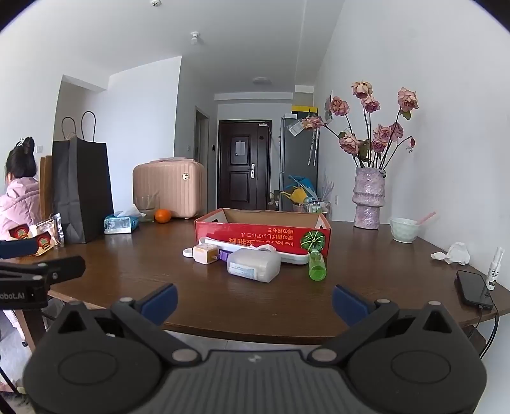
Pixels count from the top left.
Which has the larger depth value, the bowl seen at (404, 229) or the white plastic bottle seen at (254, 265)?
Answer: the bowl
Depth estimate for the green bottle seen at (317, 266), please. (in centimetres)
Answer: 41.7 cm
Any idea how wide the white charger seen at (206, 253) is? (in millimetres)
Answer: 56 mm
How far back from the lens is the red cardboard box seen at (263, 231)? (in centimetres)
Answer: 54.5 cm
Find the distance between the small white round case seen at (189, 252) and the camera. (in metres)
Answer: 0.530 m
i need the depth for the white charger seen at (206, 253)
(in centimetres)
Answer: 48.1 cm
